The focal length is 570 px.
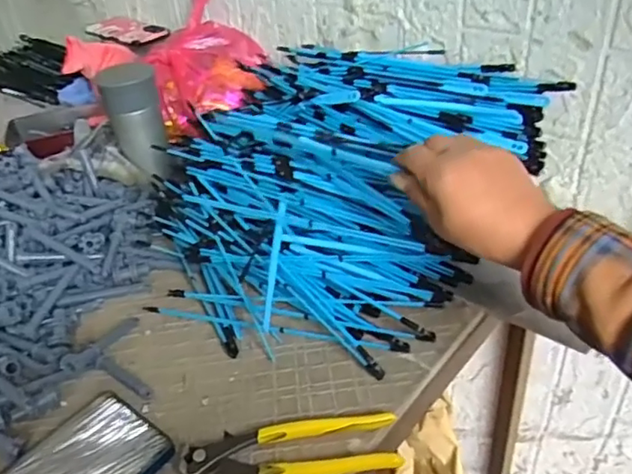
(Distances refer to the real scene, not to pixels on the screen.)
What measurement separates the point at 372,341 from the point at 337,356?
0.04 metres

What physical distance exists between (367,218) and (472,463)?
658 millimetres

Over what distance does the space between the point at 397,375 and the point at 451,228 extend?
0.546ft

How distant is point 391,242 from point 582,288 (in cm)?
21.3

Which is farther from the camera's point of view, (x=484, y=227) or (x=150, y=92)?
(x=150, y=92)

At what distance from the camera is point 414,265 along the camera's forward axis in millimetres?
541

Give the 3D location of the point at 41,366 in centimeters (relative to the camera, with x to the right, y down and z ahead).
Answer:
(-25.8, 12.2, 53.7)

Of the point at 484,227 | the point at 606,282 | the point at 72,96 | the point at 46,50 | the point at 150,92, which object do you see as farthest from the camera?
the point at 46,50

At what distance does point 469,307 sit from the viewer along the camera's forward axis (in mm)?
566

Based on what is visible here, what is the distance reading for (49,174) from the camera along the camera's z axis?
70.0cm

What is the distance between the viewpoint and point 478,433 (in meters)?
0.97

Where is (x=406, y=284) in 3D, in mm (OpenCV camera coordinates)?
(85, 45, 536)

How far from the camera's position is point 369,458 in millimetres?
429

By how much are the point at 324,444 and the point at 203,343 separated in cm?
16.6

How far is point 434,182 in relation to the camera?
402 mm

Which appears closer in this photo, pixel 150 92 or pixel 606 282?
pixel 606 282

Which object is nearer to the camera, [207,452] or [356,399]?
[207,452]

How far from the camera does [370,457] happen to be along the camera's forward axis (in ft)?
1.41

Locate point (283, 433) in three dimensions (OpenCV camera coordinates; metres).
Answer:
(-0.026, 0.156, 0.454)

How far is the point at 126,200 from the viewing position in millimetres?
717

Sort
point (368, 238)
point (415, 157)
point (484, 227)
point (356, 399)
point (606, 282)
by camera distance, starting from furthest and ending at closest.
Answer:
point (368, 238), point (356, 399), point (415, 157), point (484, 227), point (606, 282)

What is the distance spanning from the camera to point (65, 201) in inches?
26.96

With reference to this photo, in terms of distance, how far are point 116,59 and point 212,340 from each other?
619mm
